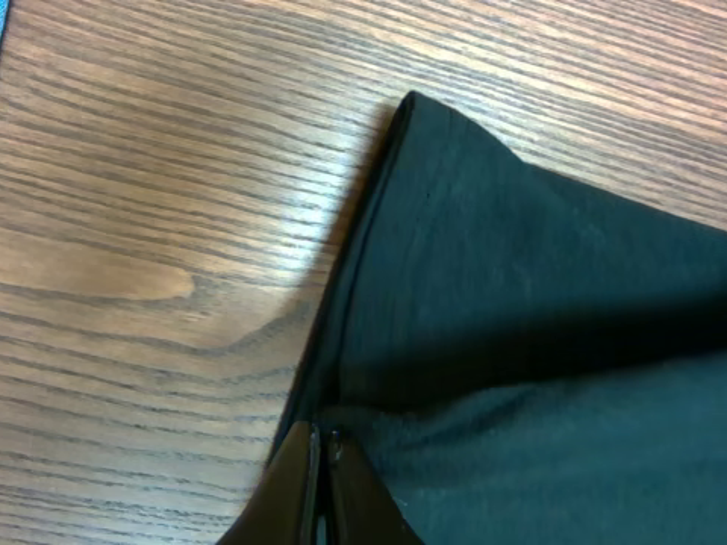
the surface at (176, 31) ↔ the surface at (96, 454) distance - 14.0 centimeters
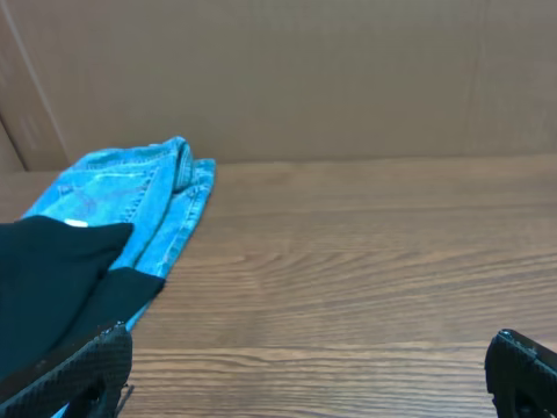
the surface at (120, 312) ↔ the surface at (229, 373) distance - 12.3 centimeters
